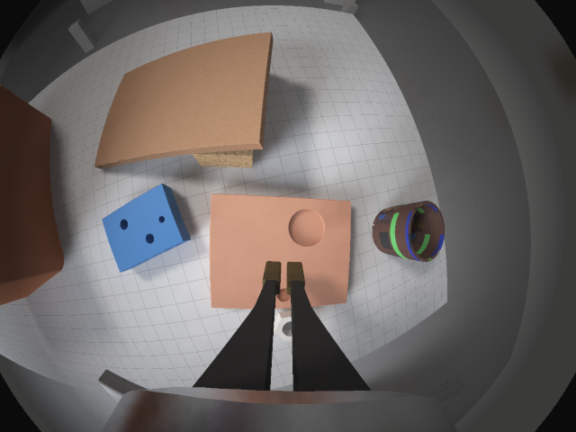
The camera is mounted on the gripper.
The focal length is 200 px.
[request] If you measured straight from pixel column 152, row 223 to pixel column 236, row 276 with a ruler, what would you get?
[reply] 0.082 metres
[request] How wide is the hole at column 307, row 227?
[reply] 0.032 metres
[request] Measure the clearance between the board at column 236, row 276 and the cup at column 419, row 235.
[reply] 0.031 metres
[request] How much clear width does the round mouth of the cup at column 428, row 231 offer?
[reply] 0.047 metres
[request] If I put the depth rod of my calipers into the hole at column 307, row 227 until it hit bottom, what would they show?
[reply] 0.004 metres
